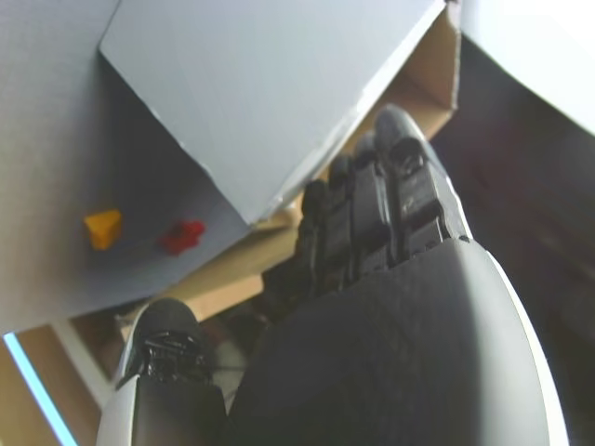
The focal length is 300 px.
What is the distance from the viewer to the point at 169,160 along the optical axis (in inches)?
12.51

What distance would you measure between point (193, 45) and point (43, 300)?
352 millimetres

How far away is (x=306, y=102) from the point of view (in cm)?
13.7

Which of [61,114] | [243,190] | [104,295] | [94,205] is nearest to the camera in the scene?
[243,190]

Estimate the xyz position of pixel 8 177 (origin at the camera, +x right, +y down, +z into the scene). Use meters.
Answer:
(-0.227, -0.044, 0.219)

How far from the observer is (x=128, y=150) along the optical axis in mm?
275

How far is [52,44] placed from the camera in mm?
179

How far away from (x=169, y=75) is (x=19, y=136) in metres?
0.13

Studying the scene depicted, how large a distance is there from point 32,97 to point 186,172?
0.531ft

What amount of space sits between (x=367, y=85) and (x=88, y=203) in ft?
0.95

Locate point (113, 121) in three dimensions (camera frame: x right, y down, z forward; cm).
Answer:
(-16.4, -9.3, 24.4)

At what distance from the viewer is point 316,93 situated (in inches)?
5.33

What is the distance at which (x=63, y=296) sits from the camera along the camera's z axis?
363 mm

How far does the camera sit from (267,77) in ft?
0.48

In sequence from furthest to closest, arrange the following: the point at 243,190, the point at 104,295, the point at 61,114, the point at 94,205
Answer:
the point at 104,295, the point at 94,205, the point at 61,114, the point at 243,190

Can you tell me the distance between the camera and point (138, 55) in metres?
0.18

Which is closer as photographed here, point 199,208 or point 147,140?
point 147,140

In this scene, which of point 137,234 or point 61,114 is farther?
point 137,234

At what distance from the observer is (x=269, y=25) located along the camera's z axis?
14.5 centimetres

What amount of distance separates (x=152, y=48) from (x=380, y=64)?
0.449ft

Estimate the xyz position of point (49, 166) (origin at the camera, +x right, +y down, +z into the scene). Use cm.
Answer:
(-21.0, -5.5, 23.5)

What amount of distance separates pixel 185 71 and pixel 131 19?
0.06 m

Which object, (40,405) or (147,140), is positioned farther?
(40,405)
